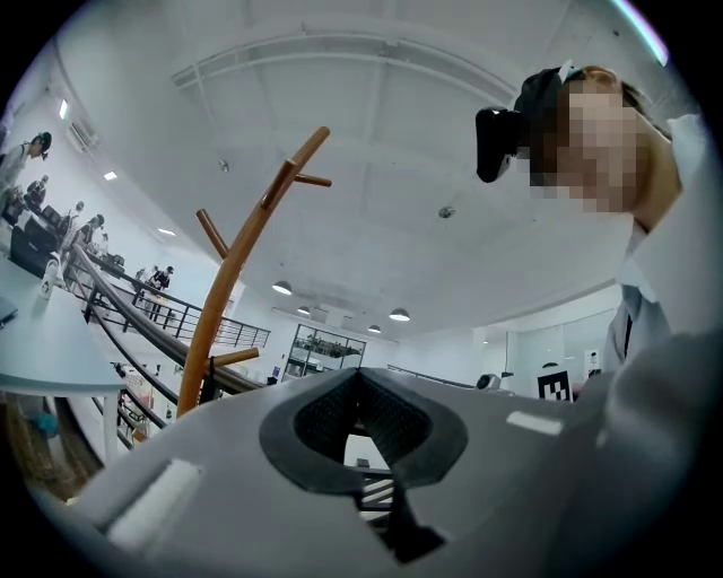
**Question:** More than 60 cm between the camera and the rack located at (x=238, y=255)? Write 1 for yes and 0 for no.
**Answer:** 0

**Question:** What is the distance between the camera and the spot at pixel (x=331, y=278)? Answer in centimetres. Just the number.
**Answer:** 523.8

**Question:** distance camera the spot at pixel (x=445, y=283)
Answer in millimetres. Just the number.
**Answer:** 4085

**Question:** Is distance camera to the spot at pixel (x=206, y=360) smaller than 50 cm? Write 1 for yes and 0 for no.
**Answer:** 1

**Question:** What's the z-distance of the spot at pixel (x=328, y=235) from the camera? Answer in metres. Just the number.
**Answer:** 3.738

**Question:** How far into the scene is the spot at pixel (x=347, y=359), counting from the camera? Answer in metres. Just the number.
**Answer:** 7.001

